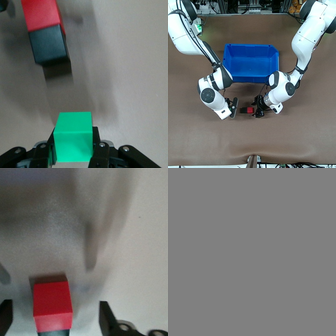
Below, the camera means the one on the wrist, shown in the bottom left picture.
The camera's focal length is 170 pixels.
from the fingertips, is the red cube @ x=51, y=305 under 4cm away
yes

